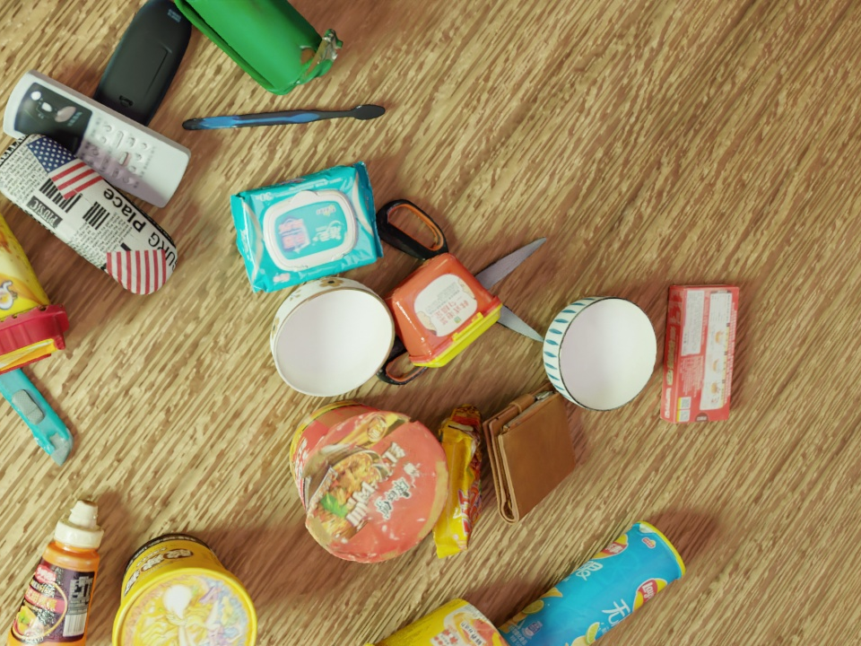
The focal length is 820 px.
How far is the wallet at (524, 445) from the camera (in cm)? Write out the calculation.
Endpoints: (548, 384), (509, 522)
Real size ~ 14.5 cm
Size in pixels = sqrt((548 - 509)**2 + (522 - 384)**2) = 143 px
Distance from the camera = focal length * real size / size in pixels = 820 * 14.5 / 143 = 83.1 cm
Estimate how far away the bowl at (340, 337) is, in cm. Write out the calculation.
Endpoints: (269, 336), (395, 336)
Real size ~ 11.5 cm
Size in pixels = 395 - 269 = 126 px
Distance from the camera = focal length * real size / size in pixels = 820 * 11.5 / 126 = 74.8 cm
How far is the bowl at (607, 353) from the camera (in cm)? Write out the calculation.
Endpoints: (542, 353), (657, 353)
Real size ~ 11.8 cm
Size in pixels = 657 - 542 = 115 px
Distance from the camera = focal length * real size / size in pixels = 820 * 11.8 / 115 = 84.1 cm
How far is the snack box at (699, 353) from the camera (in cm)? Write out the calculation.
Endpoints: (704, 285), (694, 421)
Real size ~ 15.1 cm
Size in pixels = sqrt((704 - 694)**2 + (421 - 285)**2) = 136 px
Distance from the camera = focal length * real size / size in pixels = 820 * 15.1 / 136 = 91.0 cm
